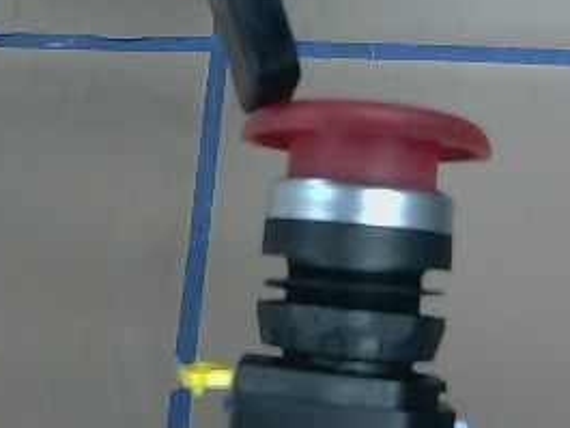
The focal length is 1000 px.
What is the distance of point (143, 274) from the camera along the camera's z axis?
50.4 centimetres

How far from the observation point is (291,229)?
14.5 centimetres

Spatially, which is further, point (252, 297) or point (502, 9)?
point (502, 9)

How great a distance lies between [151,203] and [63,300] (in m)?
0.066

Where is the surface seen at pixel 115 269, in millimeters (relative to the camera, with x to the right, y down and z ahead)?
(-86, 28, 505)

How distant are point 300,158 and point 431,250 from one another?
2.3 cm

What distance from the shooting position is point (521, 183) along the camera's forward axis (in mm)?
514

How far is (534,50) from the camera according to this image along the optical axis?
54.3 cm

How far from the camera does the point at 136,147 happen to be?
53.0 cm

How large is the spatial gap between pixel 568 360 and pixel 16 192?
0.950 feet

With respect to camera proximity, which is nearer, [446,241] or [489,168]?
[446,241]

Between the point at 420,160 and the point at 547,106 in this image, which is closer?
the point at 420,160

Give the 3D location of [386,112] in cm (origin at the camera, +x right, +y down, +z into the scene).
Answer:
(1.4, -1.4, 14.0)

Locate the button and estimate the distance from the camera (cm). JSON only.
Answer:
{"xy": [366, 203], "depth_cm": 14.1}

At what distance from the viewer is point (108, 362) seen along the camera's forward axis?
0.488m

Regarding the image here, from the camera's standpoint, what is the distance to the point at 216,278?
50.1 cm

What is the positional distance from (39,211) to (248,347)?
0.432ft

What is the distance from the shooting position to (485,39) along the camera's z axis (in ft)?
1.796
